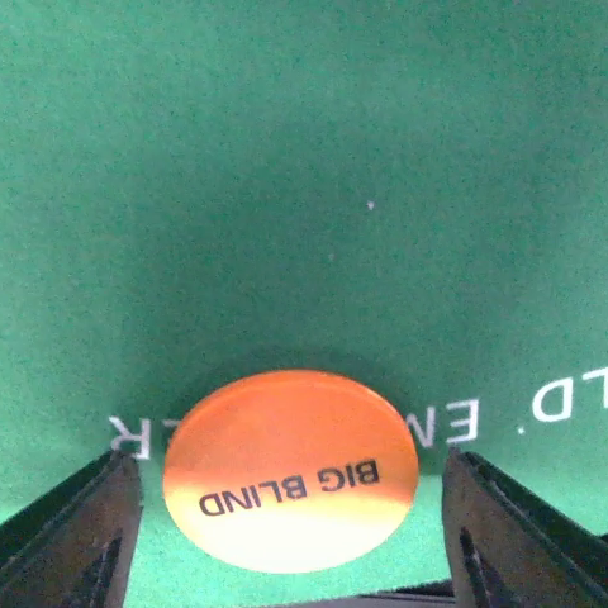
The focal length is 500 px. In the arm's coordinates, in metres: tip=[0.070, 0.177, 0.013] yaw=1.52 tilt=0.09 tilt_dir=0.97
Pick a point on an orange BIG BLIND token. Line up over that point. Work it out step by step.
Orange BIG BLIND token: at (290, 478)
Where the gripper would land: (291, 482)
Error right in the picture: about -0.001 m
Error up in the picture: about 0.004 m
Picture right, in the arm's axes = (cos(yaw), sin(yaw)) = (cos(1.52), sin(1.52)) = (0.051, 0.999)
Picture up, in the arm's axes = (-sin(yaw), cos(yaw)) = (-0.999, 0.051)
Move = error right * picture right + error up * picture up = -0.001 * (0.051, 0.999) + 0.004 * (-0.999, 0.051) = (-0.004, -0.001) m
Goal = tip + move = (0.070, 0.177) + (-0.004, -0.001) = (0.066, 0.176) m
Length of the move = sqrt((-0.004)^2 + (-0.001)^2) = 0.004 m
Lined up before moving (within 0.02 m)? 0.004 < 0.02, so yes
